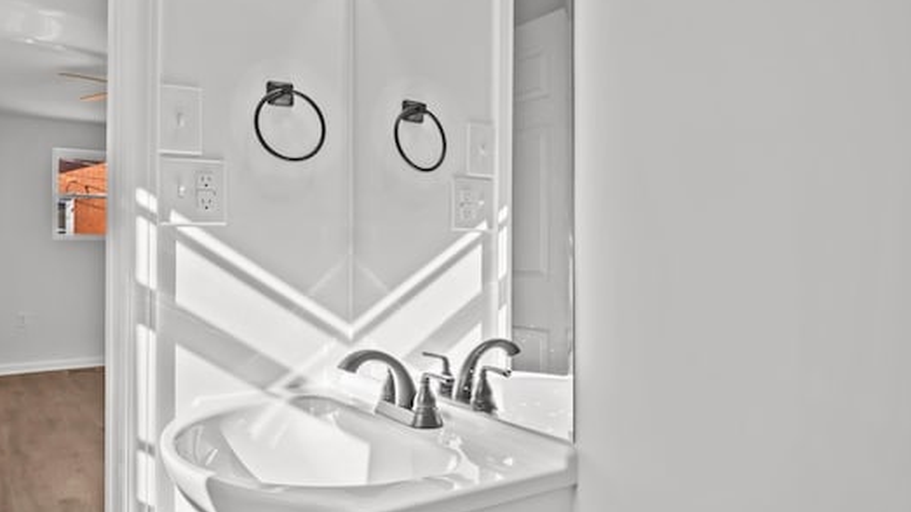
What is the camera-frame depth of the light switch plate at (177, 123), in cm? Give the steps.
Opposite edges: (180, 84), (180, 154)
Physical span across the view ≈ 15.0 cm
Apparent span = 154 - 84 = 70 px
Focal length ≈ 700 px
Distance from the camera = focal length · physical span / apparent span = 700 · 15.0 / 70 = 150.0 cm
